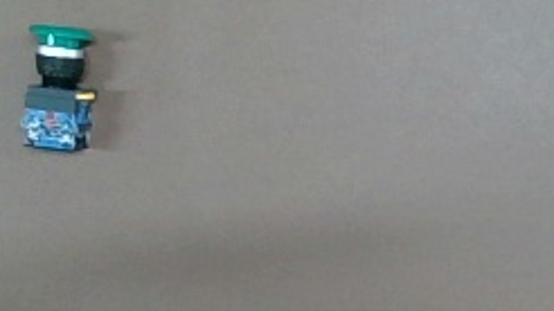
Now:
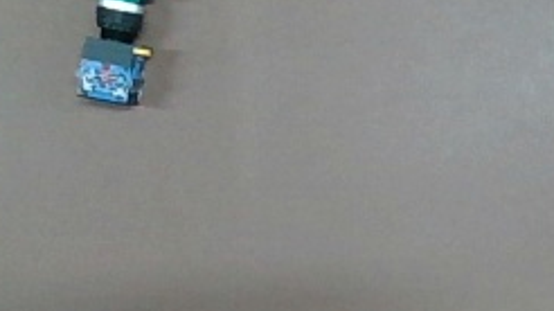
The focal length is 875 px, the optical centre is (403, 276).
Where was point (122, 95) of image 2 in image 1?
[69, 142]
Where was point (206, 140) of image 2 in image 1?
[158, 179]
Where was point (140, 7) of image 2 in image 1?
[80, 52]
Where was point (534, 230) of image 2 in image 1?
[495, 248]
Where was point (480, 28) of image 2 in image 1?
[427, 48]
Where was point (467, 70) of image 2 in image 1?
[416, 92]
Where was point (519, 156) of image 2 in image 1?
[474, 175]
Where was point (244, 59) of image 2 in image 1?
[190, 95]
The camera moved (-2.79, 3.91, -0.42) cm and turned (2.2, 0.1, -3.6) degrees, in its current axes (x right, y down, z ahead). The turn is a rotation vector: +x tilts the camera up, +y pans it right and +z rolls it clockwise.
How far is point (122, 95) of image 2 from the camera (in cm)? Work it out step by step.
Same point in image 1: (69, 142)
Lens distortion: small
With the camera's turn undone = (69, 142) rotated by (-2.2, -0.1, 3.6) degrees = (77, 155)
Parallax in y = 155 - 95 = 60 px
Pixels from centre = 155 - 276 = -121 px
Depth = (focal length · move down - pixels from centre · move ahead) / parallax = (875 · 3.91 - (-121) · (-0.42)) / 60 = (3421.25 - 50.82) / 60 = 3370.43 / 60 = 56.2 cm
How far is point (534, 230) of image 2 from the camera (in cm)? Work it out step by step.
Same point in image 1: (495, 248)
Lens distortion: small
With the camera's turn undone = (495, 248) rotated by (-2.2, -0.1, 3.6) degrees = (494, 287)
Parallax in y = 287 - 230 = 57 px
Pixels from centre = 287 - 276 = 11 px
Depth = (focal length · move down - pixels from centre · move ahead) / parallax = (875 · 3.91 - 11 · (-0.42)) / 57 = (3421.25 - (-4.62)) / 57 = 3425.87 / 57 = 60.1 cm
